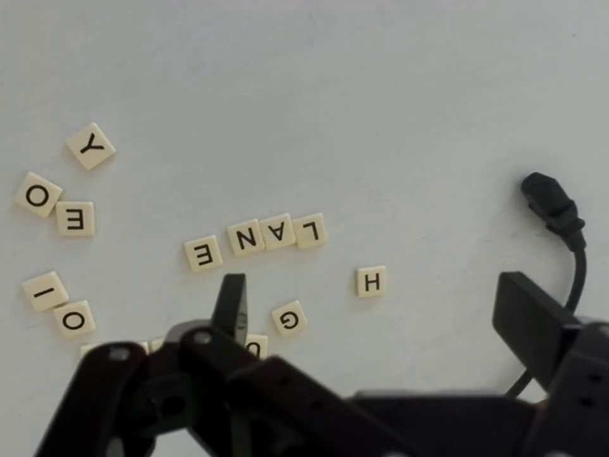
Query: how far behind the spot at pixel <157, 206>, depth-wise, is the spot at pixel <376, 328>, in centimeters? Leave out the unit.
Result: 4.9
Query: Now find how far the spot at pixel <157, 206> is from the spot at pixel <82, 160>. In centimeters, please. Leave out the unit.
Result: 4.5
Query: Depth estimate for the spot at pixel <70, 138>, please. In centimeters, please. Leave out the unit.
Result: 23.7
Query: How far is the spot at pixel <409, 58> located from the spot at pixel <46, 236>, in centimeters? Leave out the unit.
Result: 22.7
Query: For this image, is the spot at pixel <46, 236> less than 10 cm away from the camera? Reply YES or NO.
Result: NO
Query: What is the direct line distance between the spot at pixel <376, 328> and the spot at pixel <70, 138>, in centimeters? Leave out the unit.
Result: 21.4
